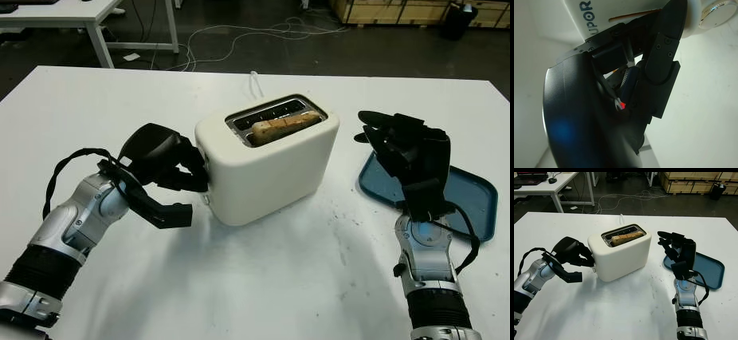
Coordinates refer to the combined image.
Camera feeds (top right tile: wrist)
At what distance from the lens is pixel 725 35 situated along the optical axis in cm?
11.4

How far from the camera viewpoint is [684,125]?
0.212m

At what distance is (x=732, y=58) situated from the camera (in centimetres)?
11.4

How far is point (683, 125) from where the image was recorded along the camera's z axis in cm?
21.5

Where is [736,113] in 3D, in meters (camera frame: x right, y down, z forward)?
(0.137, 0.039, 0.121)

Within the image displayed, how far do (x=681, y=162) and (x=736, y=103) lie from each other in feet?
0.730

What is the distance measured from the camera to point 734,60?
4.43 inches

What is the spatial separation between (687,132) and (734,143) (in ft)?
0.285

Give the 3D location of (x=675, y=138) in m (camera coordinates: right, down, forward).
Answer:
(0.128, 0.140, 0.255)

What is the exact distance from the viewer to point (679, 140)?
0.787 feet

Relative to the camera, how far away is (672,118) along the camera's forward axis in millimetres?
247

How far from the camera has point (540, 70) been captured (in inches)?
40.14

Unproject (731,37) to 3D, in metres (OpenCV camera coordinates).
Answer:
(0.118, -0.047, 0.109)

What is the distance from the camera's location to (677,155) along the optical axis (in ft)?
0.862
